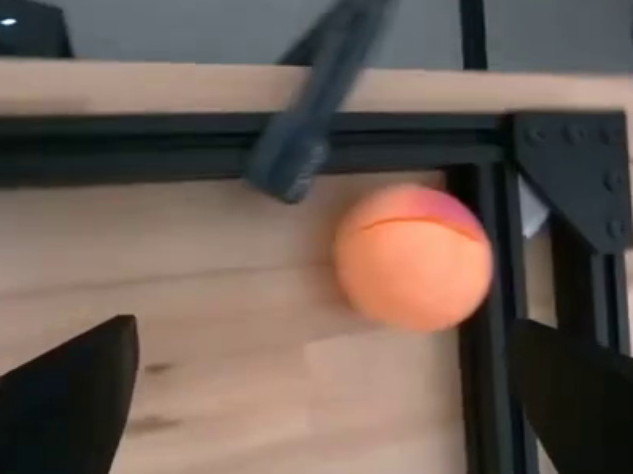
Ignoring sideways offset, the ball seen at (415, 264) is ahead of the fingertips along the gripper's axis by 57mm.
The side of the gripper that the ball seen at (415, 264) is on is the right.
